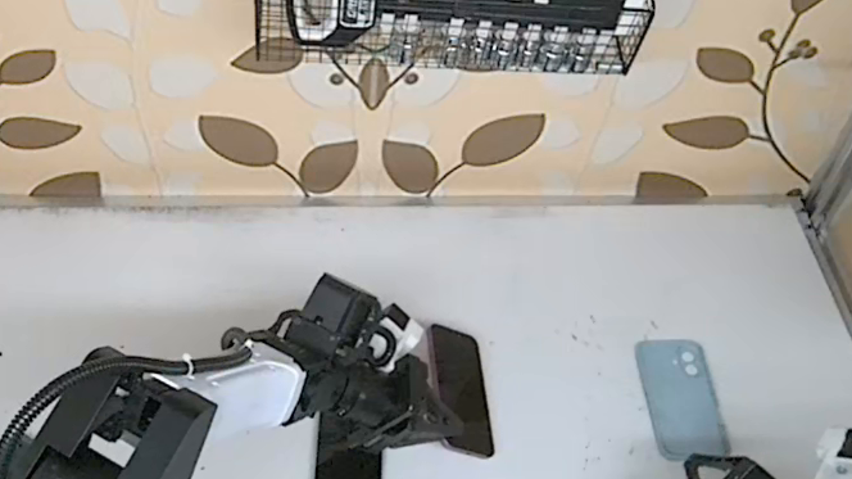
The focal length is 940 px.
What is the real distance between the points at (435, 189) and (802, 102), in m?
0.45
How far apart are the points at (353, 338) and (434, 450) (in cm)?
17.2
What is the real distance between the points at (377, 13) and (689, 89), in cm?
46.7
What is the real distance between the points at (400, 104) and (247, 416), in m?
0.56
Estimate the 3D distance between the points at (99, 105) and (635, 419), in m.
0.72
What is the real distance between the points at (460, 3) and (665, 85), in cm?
40.1
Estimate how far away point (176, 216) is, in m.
1.22
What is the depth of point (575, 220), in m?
1.23
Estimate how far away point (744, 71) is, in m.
1.11
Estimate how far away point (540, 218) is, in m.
1.22
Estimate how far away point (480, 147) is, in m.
1.20
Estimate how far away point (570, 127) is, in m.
1.17
